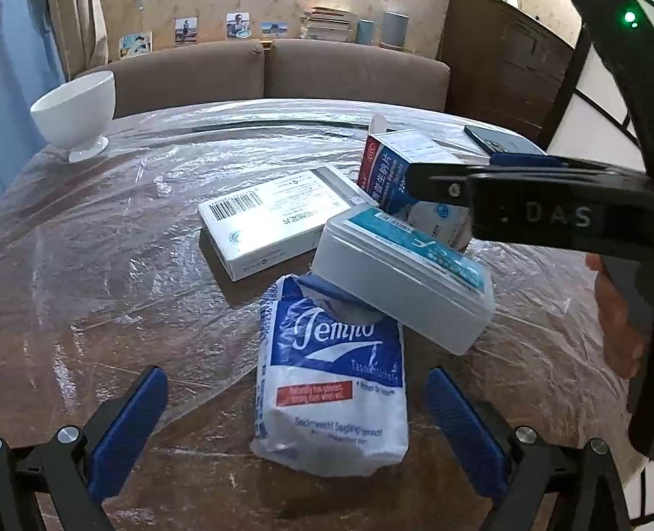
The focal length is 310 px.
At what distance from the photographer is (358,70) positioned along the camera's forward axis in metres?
1.276

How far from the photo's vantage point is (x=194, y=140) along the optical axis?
0.788ft

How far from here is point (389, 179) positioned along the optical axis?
18.1 centimetres

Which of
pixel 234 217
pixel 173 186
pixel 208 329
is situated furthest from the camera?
pixel 173 186

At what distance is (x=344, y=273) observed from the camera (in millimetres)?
126

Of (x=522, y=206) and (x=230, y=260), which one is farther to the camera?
(x=230, y=260)

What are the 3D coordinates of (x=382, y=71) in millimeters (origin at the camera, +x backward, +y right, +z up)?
(-1294, 294, 948)

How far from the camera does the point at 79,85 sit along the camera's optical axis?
0.195 m

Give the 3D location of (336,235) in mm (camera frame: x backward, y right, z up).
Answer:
(-126, 4, 12)

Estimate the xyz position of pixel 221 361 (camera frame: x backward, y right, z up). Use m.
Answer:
(-0.126, -0.046, -0.042)

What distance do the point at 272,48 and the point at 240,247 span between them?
1.428 metres

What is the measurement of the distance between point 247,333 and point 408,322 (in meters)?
0.072

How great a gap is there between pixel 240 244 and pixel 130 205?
0.103 metres

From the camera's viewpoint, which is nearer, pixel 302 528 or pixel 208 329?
pixel 302 528

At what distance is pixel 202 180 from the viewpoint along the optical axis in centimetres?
20.4

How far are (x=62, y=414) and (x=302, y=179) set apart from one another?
0.615 feet

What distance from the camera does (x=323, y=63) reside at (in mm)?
1230

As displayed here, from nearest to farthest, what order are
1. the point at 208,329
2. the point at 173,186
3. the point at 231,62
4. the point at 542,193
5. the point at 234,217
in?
the point at 542,193 < the point at 208,329 < the point at 234,217 < the point at 173,186 < the point at 231,62

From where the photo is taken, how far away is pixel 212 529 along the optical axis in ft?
0.262

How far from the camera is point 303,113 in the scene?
0.293 meters

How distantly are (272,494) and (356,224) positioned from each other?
11.6 cm

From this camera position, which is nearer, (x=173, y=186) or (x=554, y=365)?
(x=554, y=365)
